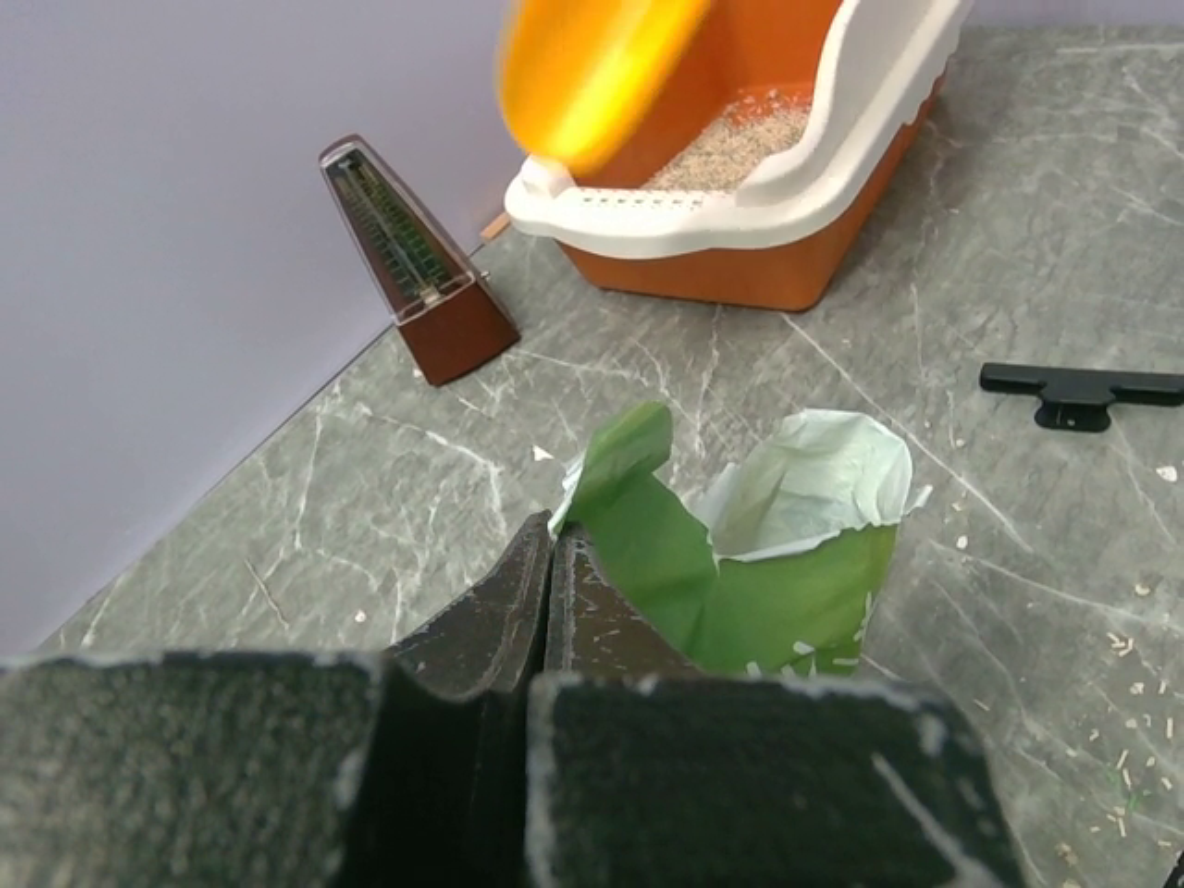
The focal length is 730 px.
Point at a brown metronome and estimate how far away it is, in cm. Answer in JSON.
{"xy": [454, 328], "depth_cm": 62.4}
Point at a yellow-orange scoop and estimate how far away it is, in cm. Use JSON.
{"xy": [585, 63], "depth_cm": 27.7}
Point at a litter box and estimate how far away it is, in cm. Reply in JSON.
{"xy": [763, 245], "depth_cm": 45.4}
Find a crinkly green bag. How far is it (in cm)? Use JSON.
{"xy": [759, 578], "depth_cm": 20.5}
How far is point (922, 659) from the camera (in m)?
0.363
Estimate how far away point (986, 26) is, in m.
0.687
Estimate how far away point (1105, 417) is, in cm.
39.9
